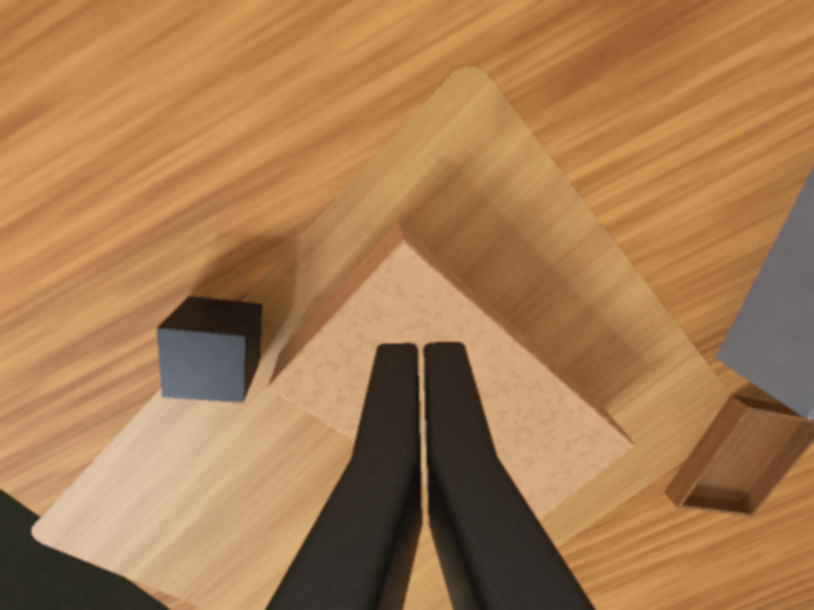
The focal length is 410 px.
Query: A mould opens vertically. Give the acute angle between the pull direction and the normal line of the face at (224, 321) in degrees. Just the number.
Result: 90
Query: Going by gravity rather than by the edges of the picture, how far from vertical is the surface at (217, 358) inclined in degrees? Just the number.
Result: 90
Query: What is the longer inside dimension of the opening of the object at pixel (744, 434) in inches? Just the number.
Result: 2.4
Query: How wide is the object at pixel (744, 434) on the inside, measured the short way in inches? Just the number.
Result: 1.8
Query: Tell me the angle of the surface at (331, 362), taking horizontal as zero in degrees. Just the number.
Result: 0
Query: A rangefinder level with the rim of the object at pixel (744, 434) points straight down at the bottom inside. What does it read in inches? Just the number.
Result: 0.3
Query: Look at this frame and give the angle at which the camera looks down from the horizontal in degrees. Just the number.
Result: 65
